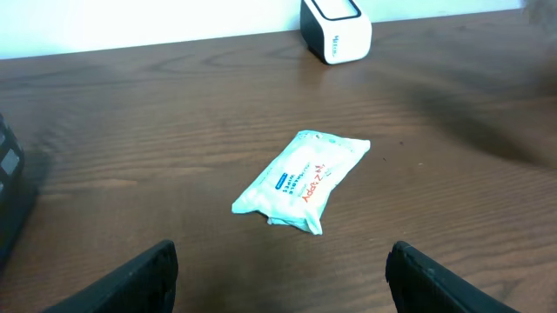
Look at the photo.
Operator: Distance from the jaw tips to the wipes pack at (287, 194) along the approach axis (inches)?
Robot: 5.3 inches
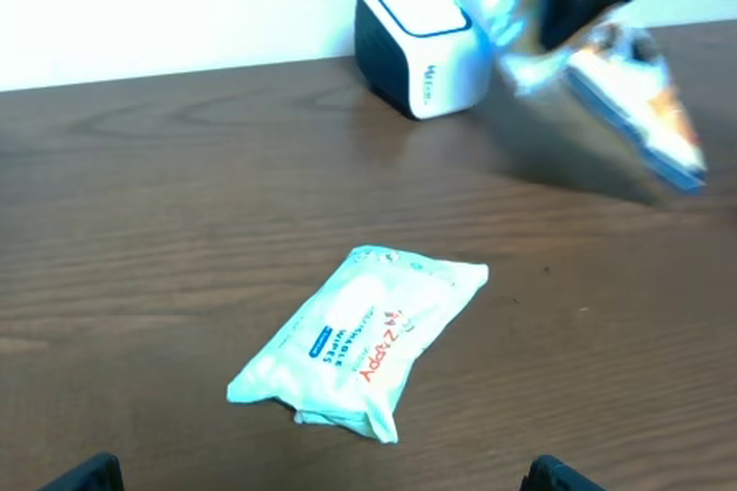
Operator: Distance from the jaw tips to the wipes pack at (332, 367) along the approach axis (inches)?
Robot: 5.3 inches
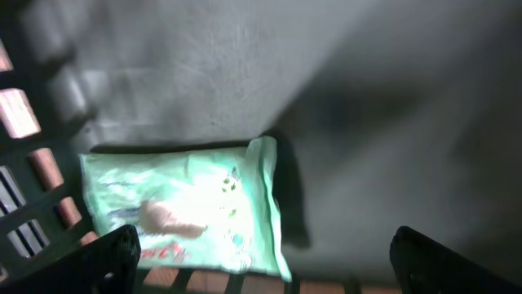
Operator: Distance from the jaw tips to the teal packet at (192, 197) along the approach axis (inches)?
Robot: 1.8 inches
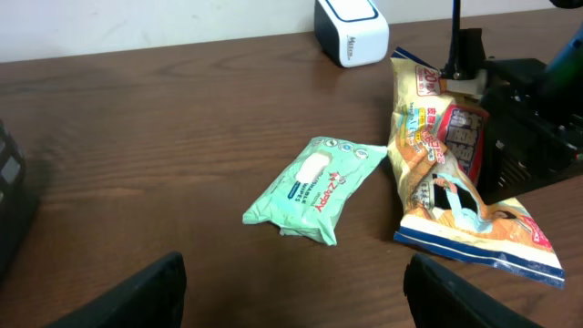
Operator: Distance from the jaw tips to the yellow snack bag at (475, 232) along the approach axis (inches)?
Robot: 3.8 inches
